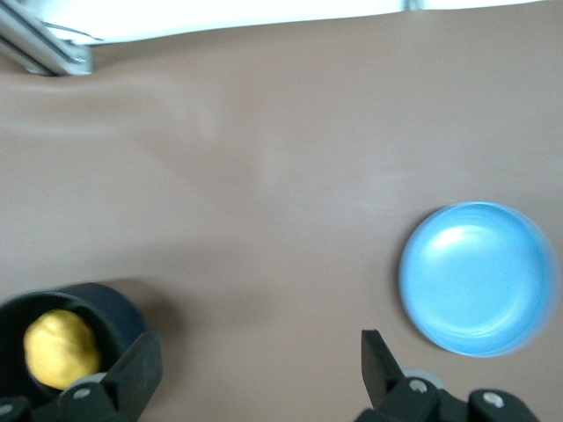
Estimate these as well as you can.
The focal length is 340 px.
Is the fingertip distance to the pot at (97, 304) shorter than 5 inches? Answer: no
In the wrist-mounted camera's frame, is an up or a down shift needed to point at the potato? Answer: down
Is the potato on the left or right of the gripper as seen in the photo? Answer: left
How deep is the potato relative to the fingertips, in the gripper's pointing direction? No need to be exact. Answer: about 8 inches
